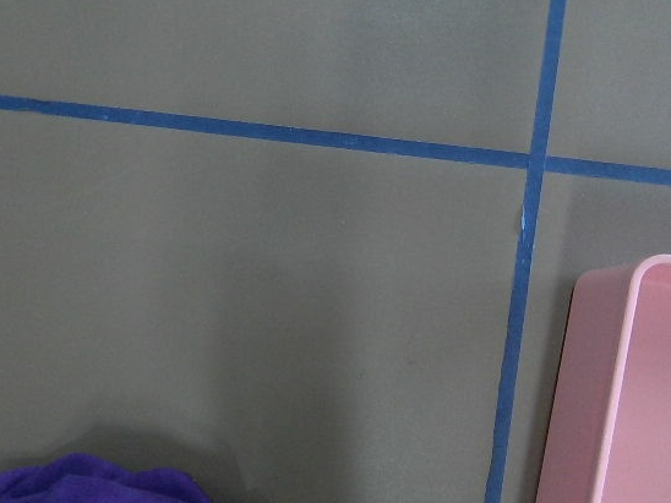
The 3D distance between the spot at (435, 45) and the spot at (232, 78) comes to 13.5 cm.
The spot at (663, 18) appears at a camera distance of 35.5 cm.
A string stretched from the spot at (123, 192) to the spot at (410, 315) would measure 20.9 cm.
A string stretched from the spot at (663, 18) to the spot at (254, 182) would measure 28.1 cm.
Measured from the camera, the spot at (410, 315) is 36.7 cm away.
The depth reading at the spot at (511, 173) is 36.2 cm.
